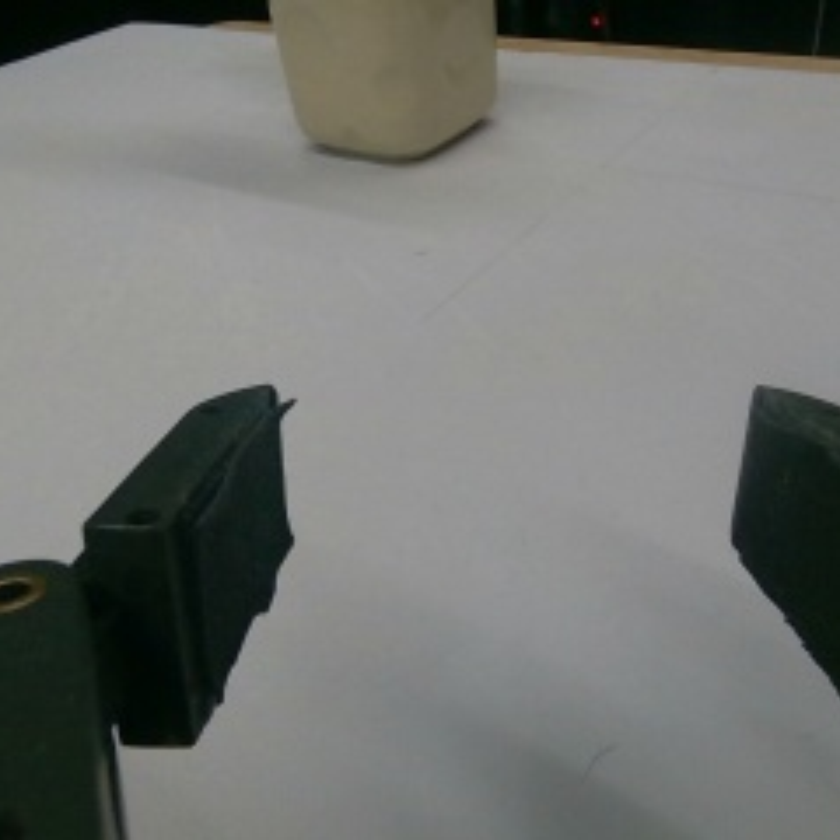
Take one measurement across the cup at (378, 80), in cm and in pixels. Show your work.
Physical size ≈ 9.6 cm
Opposite edges: (285, 80), (495, 80)
Size in pixels = 495 − 285 = 210 px
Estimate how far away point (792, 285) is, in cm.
23.6
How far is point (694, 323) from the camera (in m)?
0.224
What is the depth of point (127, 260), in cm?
29.3
